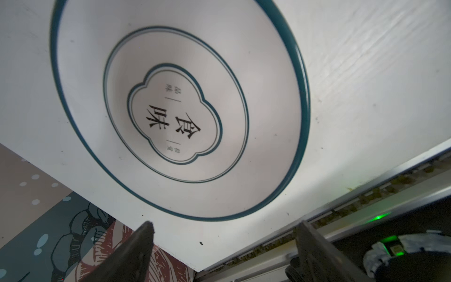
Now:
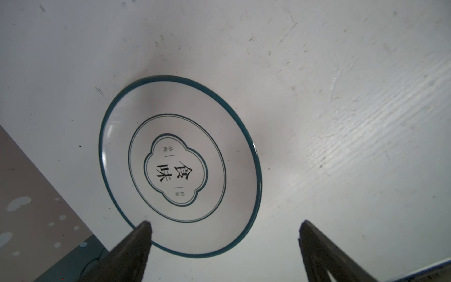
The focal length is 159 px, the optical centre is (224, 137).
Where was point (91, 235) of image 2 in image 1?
[74, 189]
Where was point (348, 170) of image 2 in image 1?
out of view
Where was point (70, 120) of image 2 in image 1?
out of view
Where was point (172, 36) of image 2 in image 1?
out of view
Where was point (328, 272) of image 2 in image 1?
on the gripper
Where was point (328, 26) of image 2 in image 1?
out of view
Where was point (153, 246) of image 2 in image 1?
[121, 184]
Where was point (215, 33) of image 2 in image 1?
out of view
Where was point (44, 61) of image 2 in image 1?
out of view
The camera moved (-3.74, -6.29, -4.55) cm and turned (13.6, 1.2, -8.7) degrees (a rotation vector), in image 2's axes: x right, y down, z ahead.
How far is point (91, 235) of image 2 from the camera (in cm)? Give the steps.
Same point in image 1: (74, 189)
Lens distortion: small, but non-square pixels can throw off triangulation
Depth ~ 29.9 cm
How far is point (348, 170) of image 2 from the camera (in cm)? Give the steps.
Same point in image 1: out of view, so can't triangulate
Depth ~ 13.1 cm
